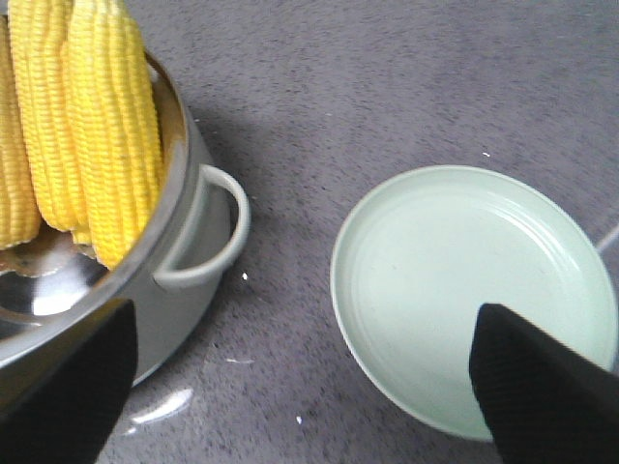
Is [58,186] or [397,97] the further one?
[397,97]

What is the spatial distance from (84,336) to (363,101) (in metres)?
0.408

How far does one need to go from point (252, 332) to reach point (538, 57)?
0.392 m

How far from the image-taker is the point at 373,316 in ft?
1.171

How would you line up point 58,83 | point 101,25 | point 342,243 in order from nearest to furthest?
1. point 101,25
2. point 58,83
3. point 342,243

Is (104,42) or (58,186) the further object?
(58,186)

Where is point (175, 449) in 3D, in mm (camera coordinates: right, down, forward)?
(-91, 157, 328)

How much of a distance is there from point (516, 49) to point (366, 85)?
0.536 ft

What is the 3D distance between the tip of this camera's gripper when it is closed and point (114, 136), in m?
0.202

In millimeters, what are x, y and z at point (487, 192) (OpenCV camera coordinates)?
(144, -20, 393)

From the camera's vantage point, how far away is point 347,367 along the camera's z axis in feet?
1.147

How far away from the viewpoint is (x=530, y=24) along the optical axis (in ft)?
1.687

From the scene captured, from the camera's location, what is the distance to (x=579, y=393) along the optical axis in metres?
0.080

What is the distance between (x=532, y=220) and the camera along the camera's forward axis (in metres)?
0.382

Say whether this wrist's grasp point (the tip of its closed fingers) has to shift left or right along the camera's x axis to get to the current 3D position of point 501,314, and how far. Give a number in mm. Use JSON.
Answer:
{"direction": "right", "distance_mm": 44}

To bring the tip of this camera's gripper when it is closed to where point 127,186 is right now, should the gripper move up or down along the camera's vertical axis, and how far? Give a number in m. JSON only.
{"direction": "up", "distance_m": 0.048}

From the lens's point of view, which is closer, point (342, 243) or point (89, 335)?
point (89, 335)

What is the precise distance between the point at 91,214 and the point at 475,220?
0.284 meters

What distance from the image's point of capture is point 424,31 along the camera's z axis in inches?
20.13

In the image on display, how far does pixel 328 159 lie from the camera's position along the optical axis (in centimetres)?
43.6

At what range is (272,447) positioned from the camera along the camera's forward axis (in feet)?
1.075

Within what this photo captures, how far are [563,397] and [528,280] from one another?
311 mm

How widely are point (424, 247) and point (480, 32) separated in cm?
26.8

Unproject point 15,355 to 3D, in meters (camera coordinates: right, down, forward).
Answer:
(-0.136, 0.064, 0.225)

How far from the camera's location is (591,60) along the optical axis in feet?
1.606

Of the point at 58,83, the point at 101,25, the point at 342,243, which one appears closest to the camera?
the point at 101,25

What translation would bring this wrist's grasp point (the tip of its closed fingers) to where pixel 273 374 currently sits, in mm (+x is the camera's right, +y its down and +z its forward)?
(-27, 84, 229)
